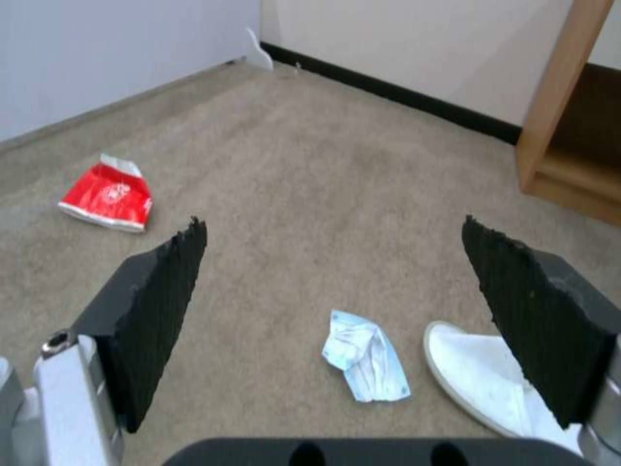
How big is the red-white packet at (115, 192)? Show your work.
Physical size ≈ 15.1 cm
Edges: (77, 182), (151, 203)
Size in pixels = sqrt((151 - 77)^2 + (203 - 182)^2) = 77 px
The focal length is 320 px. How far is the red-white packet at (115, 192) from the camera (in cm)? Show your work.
Distance = focal length * physical size / size in pixels = 320 * 15.1 / 77 = 62.8 cm
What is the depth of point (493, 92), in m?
1.13
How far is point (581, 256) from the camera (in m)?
0.74
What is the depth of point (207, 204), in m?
0.69
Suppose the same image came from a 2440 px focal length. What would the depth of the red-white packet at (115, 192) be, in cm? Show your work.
Distance = focal length * physical size / size in pixels = 2440 * 15.1 / 77 = 478.5 cm
